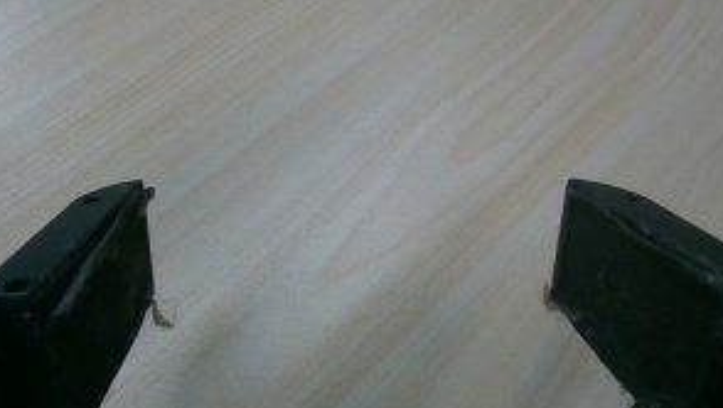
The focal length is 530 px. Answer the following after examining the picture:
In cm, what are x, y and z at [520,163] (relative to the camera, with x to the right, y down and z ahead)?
(4.4, -1.2, 15.4)

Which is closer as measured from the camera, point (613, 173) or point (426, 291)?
point (426, 291)

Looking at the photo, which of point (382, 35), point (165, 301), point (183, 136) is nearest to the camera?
point (165, 301)

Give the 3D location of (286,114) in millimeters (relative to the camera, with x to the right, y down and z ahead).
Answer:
(-22, -26, 153)

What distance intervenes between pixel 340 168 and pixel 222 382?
0.205 feet

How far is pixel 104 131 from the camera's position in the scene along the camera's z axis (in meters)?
0.143

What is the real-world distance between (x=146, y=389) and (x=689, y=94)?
0.581 feet

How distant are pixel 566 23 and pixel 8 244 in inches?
7.23

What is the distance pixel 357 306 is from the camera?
5.02 inches

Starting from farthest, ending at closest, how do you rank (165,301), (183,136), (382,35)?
(382,35) → (183,136) → (165,301)

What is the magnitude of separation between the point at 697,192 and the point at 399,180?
8.2 centimetres

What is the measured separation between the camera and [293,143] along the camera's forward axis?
0.487 feet

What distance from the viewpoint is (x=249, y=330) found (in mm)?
121

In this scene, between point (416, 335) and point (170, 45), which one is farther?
point (170, 45)

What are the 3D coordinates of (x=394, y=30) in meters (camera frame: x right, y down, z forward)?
(0.011, -0.058, 0.175)

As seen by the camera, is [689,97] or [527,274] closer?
[527,274]

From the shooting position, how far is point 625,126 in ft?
0.541

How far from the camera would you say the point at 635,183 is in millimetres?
155

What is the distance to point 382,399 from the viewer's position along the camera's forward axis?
11.8 cm

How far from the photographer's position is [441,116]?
0.522 ft

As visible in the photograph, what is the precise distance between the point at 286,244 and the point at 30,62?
101 mm

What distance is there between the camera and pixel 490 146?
155 mm

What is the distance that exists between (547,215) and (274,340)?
7.8cm
